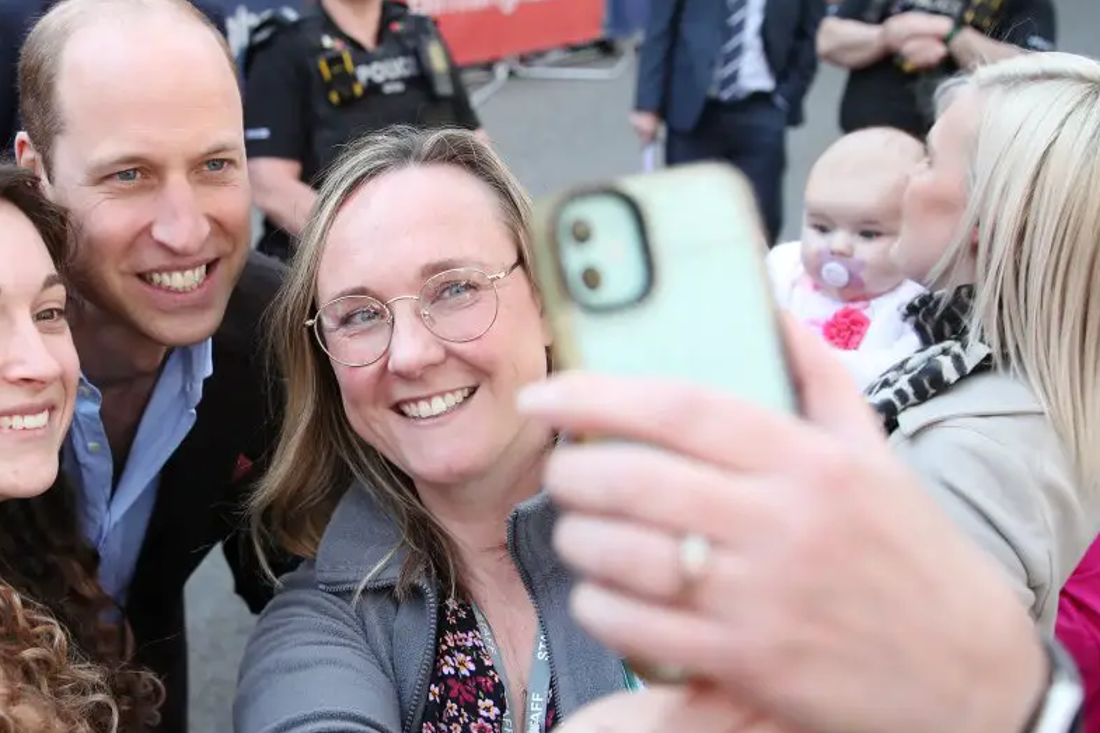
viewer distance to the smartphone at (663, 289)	55.9 cm
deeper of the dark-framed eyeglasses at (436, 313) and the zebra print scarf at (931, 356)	The zebra print scarf
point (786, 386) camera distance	56.4 cm
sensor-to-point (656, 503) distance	53.4 cm
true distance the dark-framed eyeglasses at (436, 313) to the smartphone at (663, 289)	37.2 cm
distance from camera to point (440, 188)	95.8 cm
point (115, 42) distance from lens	109.0 cm
